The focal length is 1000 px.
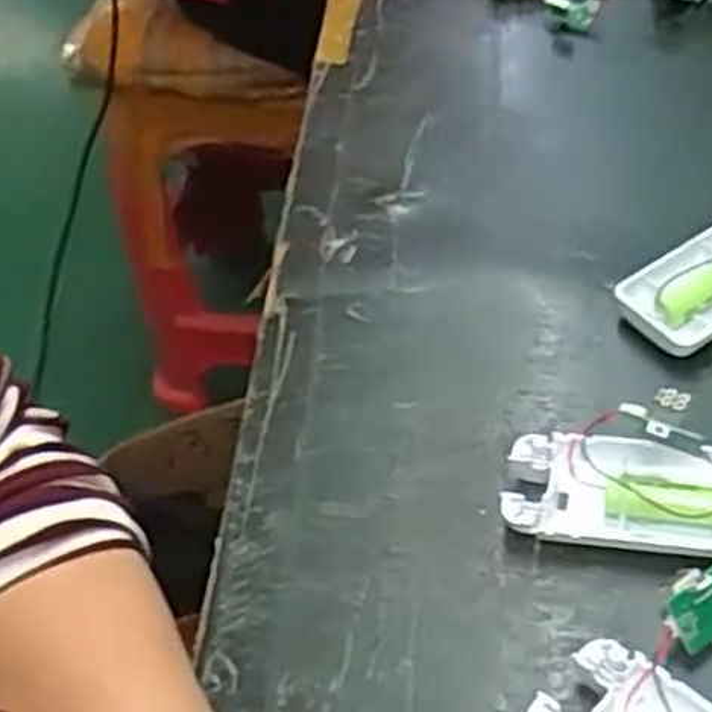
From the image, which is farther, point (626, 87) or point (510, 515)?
point (626, 87)

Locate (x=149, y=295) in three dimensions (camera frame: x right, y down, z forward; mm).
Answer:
(-236, -67, 1217)

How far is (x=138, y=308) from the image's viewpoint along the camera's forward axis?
122.8 centimetres

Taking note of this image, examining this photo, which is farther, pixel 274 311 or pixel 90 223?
pixel 90 223

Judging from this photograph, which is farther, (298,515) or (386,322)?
(386,322)

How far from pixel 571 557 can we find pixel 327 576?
8.9 cm

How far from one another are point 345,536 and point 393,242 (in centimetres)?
15.8

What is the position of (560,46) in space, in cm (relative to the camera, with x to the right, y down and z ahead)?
(11.9, -17.7, 58.1)

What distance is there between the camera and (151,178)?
1120 millimetres

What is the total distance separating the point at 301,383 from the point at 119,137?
28.47 inches

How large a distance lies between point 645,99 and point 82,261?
819 mm

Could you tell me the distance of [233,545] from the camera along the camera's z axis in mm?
377

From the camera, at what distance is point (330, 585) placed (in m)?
0.359

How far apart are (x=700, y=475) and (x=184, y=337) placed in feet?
3.103

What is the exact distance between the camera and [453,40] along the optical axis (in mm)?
605

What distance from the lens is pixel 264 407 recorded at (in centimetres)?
42.4

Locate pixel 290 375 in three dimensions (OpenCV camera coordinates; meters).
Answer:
(-0.027, 0.009, 0.437)

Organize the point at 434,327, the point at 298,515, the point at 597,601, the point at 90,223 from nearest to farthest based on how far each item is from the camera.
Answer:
1. the point at 597,601
2. the point at 298,515
3. the point at 434,327
4. the point at 90,223

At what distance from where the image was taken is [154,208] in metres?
1.143

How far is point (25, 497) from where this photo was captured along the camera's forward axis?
31.3 centimetres

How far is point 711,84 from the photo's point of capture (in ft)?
1.760

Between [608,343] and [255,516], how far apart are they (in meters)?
0.162

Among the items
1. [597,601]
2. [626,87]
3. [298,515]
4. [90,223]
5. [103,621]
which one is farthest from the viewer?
[90,223]
